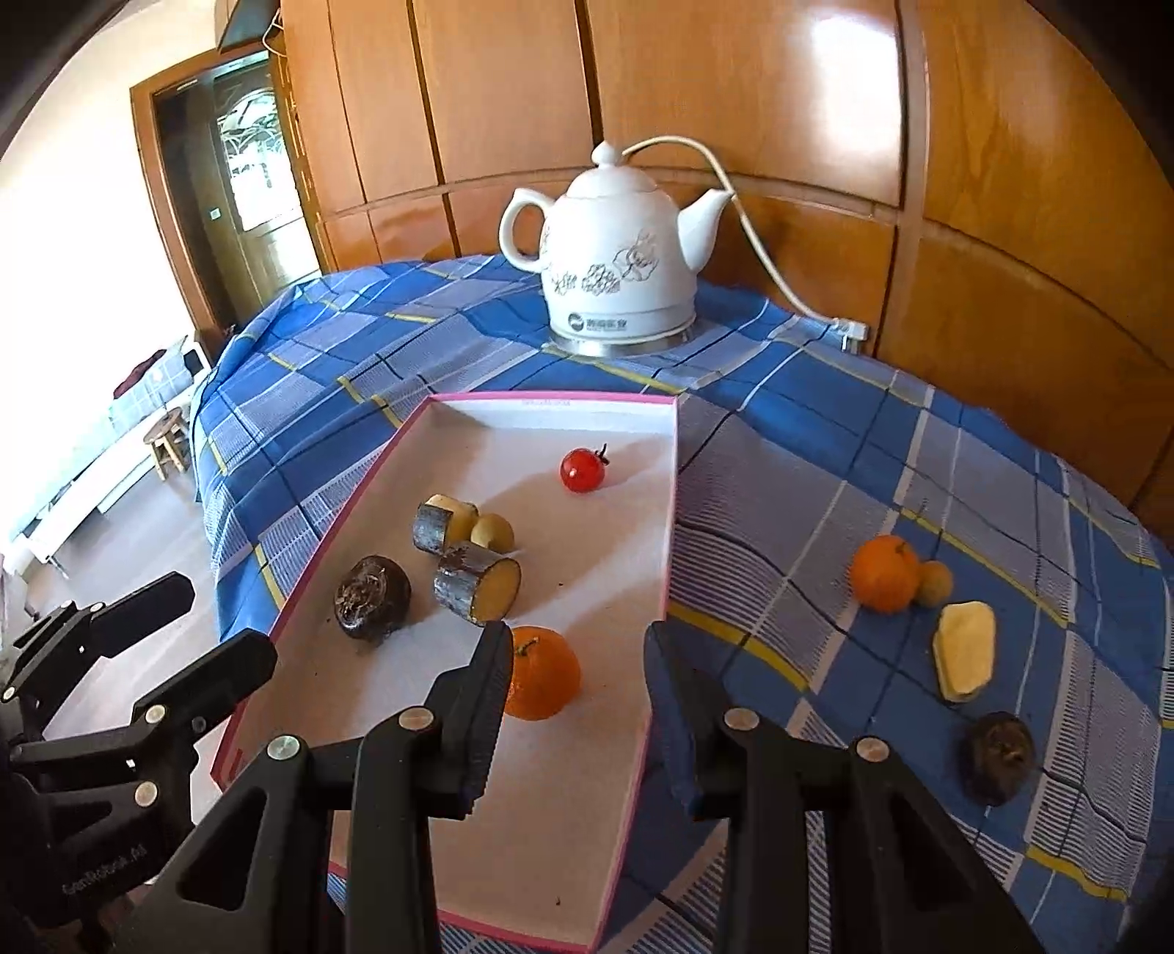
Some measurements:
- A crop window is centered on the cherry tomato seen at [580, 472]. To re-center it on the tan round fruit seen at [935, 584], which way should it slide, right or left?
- Right
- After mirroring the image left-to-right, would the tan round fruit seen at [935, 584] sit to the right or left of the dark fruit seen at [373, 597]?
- Left
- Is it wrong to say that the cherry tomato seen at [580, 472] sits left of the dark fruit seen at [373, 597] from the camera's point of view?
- Yes
